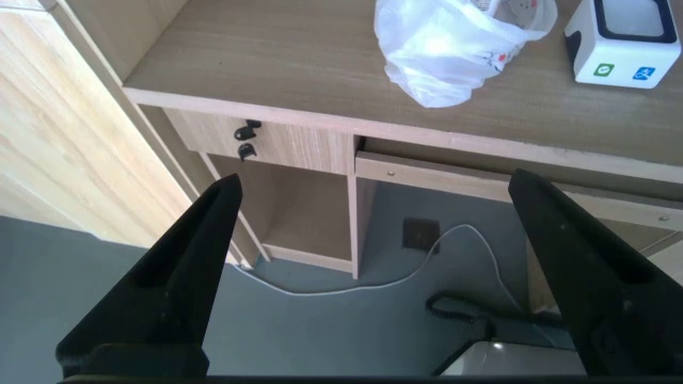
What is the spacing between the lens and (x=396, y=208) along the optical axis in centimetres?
118.4

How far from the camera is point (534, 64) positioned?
0.485 m

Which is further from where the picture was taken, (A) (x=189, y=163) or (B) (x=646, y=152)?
(A) (x=189, y=163)

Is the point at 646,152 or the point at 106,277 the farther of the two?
the point at 106,277

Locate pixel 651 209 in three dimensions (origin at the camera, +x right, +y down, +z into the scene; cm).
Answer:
(45.0, 1.8, 50.5)

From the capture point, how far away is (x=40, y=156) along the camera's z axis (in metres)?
0.678

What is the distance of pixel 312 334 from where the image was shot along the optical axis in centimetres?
99.6

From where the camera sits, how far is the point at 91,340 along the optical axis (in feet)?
0.226

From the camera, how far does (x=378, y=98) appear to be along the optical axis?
1.493 feet

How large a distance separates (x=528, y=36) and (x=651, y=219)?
1.168 ft

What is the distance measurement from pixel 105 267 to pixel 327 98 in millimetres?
1063

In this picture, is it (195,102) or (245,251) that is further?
(245,251)

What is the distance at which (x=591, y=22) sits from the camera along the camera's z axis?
1.419 ft

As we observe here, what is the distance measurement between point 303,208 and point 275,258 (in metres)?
0.194

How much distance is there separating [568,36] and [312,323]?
890 mm

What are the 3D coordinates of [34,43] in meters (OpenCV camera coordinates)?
(-0.376, -0.188, 0.421)

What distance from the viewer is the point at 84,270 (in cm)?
111.3
